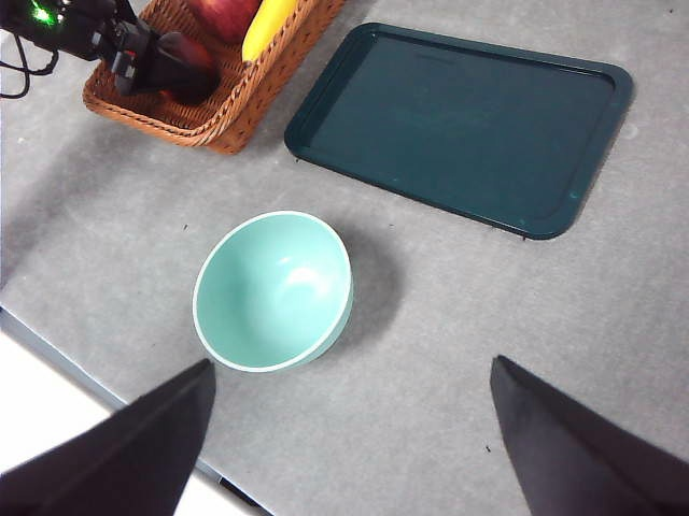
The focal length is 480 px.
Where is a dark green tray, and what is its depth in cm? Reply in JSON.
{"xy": [489, 133], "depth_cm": 40.1}
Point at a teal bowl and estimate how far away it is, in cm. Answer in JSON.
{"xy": [273, 295], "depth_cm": 39.5}
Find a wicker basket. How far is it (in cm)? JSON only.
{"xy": [221, 124], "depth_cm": 41.4}
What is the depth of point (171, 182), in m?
0.49
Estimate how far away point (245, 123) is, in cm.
45.8
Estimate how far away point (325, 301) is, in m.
0.38
